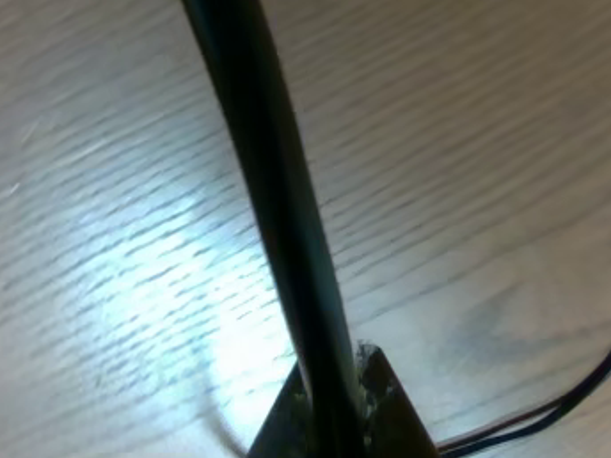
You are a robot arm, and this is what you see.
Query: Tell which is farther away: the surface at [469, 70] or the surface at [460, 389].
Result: My answer is the surface at [460, 389].
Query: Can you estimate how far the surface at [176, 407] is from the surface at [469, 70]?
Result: Around 0.164 m, point to point.
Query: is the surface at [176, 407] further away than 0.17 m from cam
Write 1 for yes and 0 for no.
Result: 1
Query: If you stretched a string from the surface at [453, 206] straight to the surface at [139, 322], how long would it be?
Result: roughly 0.120 m
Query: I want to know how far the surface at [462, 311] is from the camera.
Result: It's 0.234 m away.
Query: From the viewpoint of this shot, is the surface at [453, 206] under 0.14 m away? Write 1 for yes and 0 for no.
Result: 0
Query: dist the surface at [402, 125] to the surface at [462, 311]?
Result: Somewhere around 0.085 m.
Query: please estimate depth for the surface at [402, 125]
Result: About 0.194 m.
